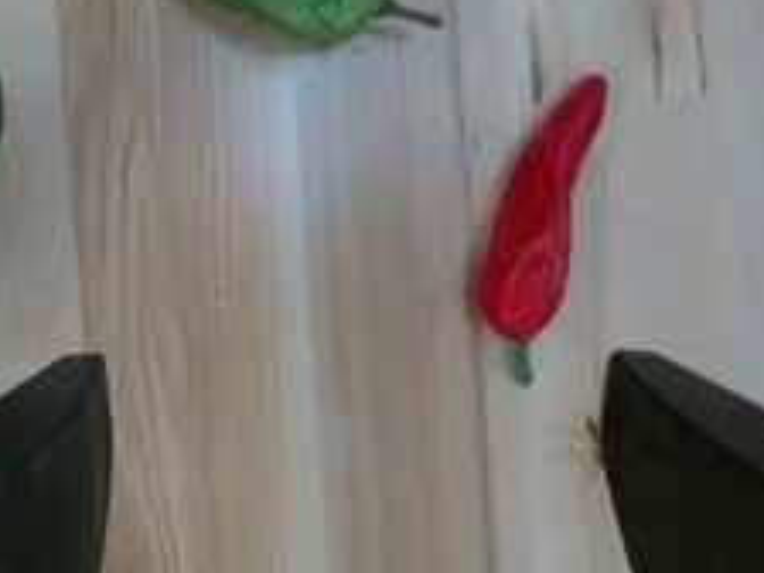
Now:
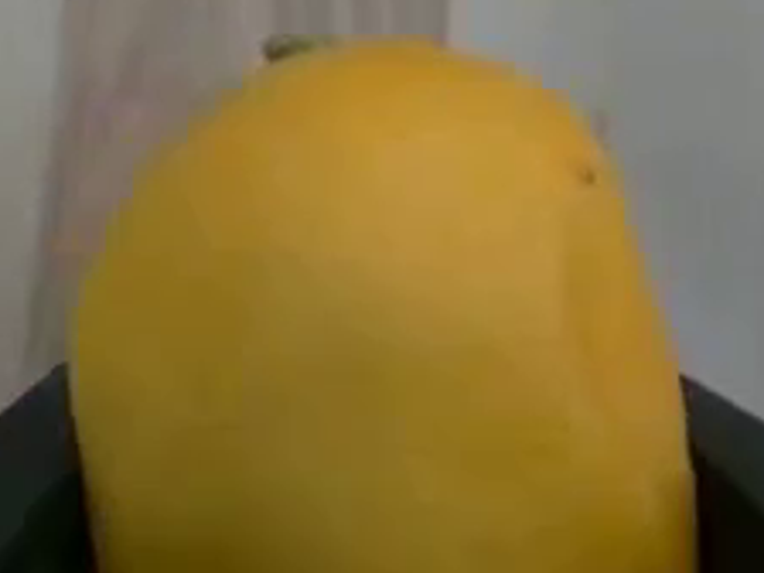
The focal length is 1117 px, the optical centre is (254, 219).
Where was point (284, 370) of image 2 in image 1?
out of view
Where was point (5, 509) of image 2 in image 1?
on the gripper
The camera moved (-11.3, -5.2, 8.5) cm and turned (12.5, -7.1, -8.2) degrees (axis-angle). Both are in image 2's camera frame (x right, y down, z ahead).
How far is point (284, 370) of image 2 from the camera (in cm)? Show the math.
Match in image 1: out of view, so can't triangulate
Depth by eye ≈ 7.4 cm
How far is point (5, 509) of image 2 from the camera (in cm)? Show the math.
Match in image 1: it moves with the camera, so can't triangulate
Depth by eye ≈ 7.3 cm
